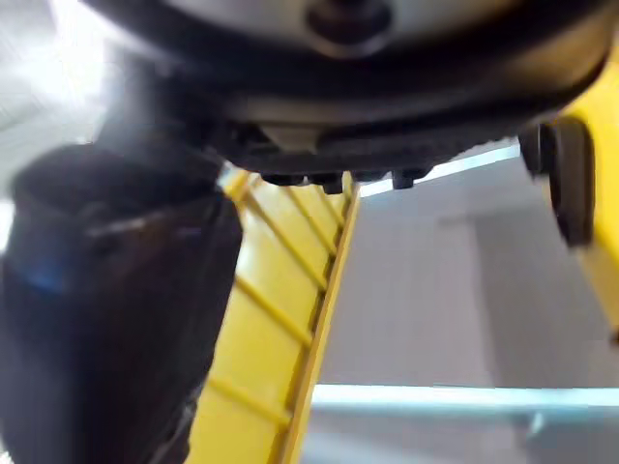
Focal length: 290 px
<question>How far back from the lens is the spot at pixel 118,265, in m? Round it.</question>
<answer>0.05 meters.</answer>
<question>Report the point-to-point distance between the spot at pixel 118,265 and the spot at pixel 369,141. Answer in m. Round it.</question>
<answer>0.05 meters.</answer>
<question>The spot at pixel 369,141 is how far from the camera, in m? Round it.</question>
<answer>0.06 meters.</answer>
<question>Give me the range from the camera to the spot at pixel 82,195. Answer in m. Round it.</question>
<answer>0.04 meters.</answer>
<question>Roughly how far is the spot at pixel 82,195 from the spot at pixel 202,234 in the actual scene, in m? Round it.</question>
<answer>0.02 meters.</answer>
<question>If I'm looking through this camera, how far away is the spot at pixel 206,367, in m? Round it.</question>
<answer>0.07 meters.</answer>
